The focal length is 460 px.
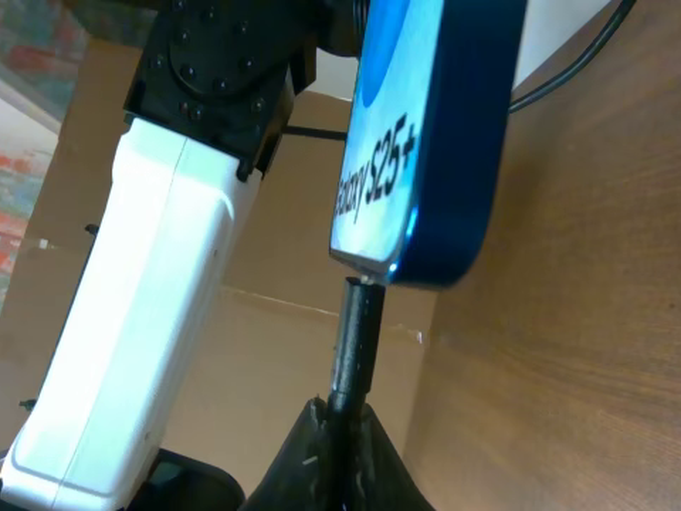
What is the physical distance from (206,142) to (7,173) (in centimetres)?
248.1

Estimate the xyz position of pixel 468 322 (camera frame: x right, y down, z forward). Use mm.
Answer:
(192, 101, 685)

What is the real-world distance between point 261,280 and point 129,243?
0.653 meters

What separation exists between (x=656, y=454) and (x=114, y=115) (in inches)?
35.39

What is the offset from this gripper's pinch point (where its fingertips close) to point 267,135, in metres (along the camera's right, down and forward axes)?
(-0.033, -0.088, 0.110)

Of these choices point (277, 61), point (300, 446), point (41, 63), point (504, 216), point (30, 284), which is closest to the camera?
point (300, 446)

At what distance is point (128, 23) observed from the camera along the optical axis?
83.9 centimetres

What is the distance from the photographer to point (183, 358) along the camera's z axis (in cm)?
22.4

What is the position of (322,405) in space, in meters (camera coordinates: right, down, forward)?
(-0.003, 0.029, 0.089)

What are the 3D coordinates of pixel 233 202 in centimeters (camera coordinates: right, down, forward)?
(-4.7, -2.3, 20.4)

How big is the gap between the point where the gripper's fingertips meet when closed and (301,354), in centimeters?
75.6

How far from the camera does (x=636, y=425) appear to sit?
1.088ft

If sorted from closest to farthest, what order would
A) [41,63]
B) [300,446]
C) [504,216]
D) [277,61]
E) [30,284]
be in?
1. [300,446]
2. [277,61]
3. [504,216]
4. [30,284]
5. [41,63]

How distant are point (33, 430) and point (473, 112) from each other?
0.240 m

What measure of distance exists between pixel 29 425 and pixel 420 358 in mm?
717

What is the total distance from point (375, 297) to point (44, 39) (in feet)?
9.253

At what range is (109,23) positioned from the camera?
0.838 metres

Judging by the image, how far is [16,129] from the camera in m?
1.775

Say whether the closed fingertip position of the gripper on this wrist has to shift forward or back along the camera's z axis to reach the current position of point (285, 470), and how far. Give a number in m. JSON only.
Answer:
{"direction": "back", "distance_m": 0.030}

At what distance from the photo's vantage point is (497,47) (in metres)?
0.042

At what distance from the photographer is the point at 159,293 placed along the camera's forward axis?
0.671 feet

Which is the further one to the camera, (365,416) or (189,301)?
(189,301)

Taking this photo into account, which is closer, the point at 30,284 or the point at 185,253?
the point at 185,253

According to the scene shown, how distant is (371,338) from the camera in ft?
0.304

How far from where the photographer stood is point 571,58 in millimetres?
562

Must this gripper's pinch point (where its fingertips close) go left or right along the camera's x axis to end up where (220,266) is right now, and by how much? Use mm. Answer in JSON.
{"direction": "left", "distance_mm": 59}
